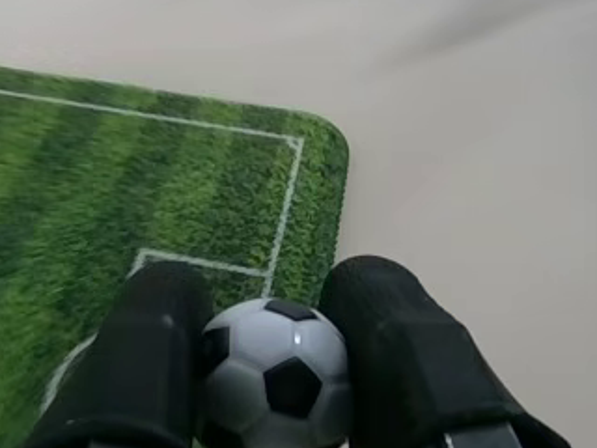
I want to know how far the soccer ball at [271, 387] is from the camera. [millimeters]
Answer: Roughly 81 millimeters.
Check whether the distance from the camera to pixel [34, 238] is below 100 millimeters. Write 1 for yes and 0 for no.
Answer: 0
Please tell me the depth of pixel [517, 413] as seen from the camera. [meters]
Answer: Roughly 0.068 meters.
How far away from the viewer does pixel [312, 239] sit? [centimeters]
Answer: Roughly 16.4 centimeters.
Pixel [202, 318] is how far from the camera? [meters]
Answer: Roughly 0.088 meters.
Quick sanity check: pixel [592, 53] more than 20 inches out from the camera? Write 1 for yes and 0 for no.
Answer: 0
